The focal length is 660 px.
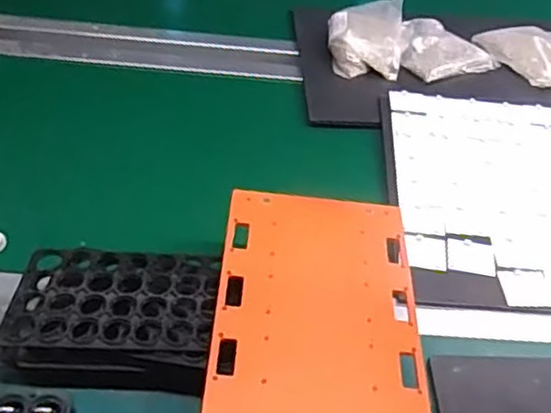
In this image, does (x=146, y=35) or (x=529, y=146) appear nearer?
(x=529, y=146)

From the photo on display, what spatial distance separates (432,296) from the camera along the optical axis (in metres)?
0.618

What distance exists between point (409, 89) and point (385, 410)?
1.725 ft

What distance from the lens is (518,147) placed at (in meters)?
0.798

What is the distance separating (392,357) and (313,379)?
0.209 ft

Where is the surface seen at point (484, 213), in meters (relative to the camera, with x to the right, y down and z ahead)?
(0.232, 0.008, 0.710)

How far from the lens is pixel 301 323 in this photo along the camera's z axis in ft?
1.707

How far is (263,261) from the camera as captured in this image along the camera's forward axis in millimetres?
561

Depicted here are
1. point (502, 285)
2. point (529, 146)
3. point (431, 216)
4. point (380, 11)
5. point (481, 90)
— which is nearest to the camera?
point (502, 285)

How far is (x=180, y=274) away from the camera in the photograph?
57.2cm

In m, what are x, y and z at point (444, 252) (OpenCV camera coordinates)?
(0.172, 0.046, 0.657)

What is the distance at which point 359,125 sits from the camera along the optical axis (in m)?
0.844

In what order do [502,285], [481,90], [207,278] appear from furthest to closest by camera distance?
[481,90], [502,285], [207,278]

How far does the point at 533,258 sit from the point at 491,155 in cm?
17.4

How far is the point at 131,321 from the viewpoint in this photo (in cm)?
53.7

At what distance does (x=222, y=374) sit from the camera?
1.584ft

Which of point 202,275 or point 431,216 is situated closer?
point 202,275

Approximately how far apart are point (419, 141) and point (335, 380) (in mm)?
398

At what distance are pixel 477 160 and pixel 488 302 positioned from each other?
226mm

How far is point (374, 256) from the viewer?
574 mm

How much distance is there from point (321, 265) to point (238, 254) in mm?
70

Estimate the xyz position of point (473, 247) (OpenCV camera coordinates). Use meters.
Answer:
(0.204, 0.042, 0.665)
